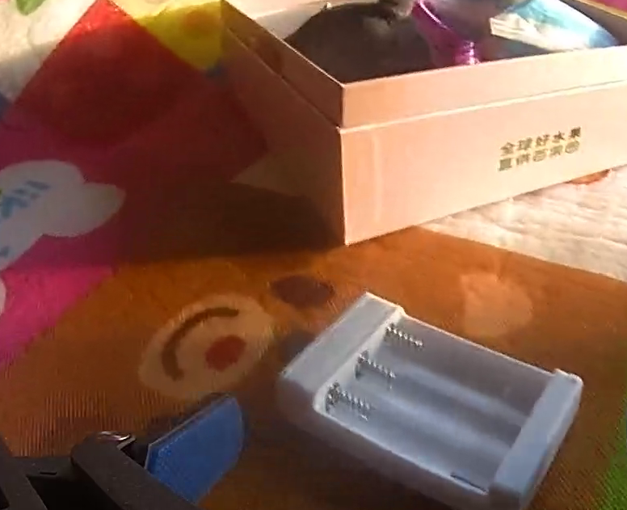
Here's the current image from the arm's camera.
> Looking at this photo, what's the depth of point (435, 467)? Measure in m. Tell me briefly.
Around 0.144 m.
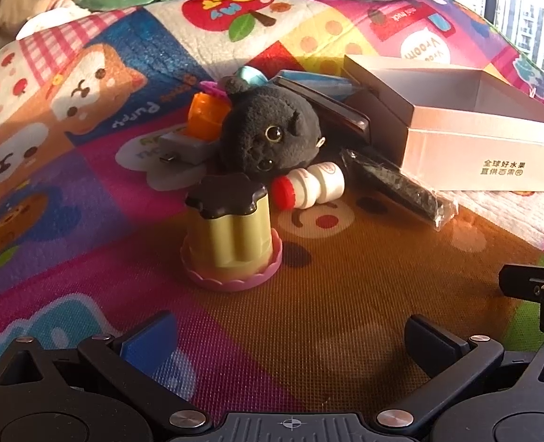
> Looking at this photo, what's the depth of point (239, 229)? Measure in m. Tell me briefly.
Around 0.167 m.
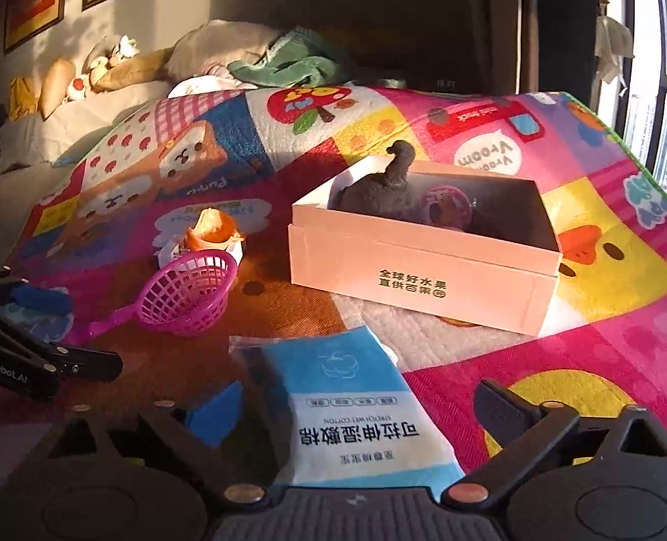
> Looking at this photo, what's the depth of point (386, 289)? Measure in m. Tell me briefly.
Around 0.281 m.
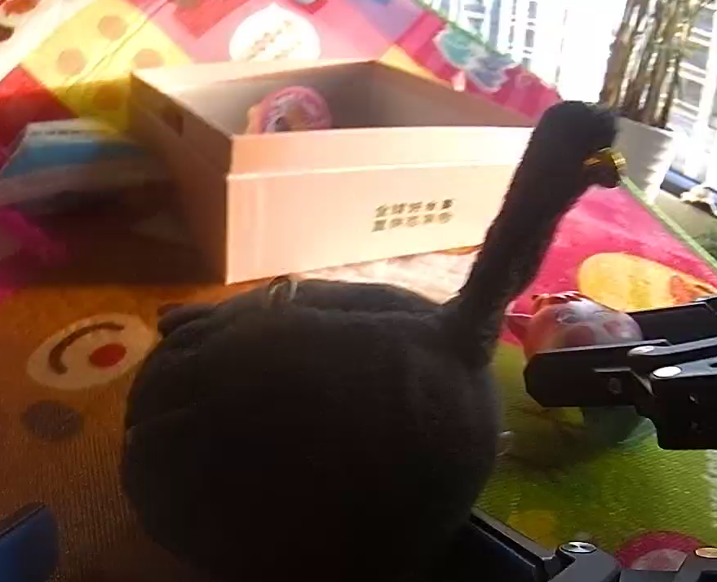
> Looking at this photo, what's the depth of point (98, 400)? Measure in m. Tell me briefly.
Around 0.192 m.
